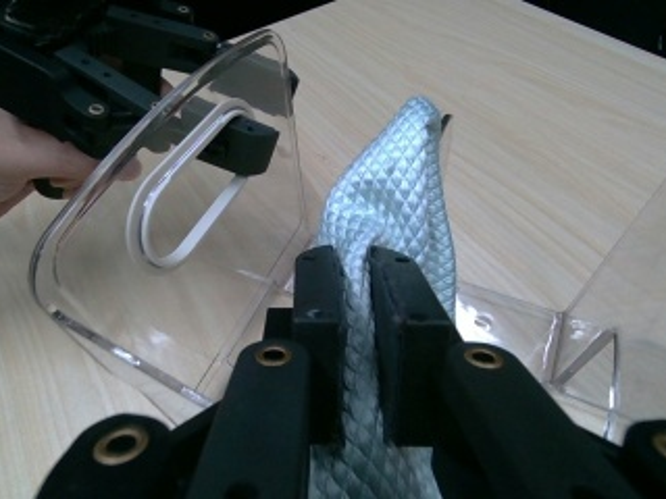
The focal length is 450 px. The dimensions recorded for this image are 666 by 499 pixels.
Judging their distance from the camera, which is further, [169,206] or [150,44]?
[169,206]

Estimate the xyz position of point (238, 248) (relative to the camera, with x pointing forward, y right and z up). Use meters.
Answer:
(0.298, -0.063, 0.001)

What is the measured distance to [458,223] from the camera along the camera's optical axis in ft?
1.005

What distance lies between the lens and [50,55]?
165 mm

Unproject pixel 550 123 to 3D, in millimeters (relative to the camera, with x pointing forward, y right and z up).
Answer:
(368, 172, 100)

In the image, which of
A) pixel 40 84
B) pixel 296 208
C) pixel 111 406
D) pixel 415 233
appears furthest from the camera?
pixel 296 208

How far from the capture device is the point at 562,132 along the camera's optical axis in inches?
14.22

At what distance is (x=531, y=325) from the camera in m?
0.258

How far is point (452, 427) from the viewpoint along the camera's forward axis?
67mm

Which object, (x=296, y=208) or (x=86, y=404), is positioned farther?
(x=296, y=208)

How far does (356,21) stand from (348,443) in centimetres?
49.8

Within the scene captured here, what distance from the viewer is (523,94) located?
394mm

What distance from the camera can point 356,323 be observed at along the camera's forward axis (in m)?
0.093

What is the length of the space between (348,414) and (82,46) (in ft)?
0.604

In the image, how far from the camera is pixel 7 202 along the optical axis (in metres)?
0.215

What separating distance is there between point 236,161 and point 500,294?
17.5 centimetres

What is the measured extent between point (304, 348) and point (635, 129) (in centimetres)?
39.0
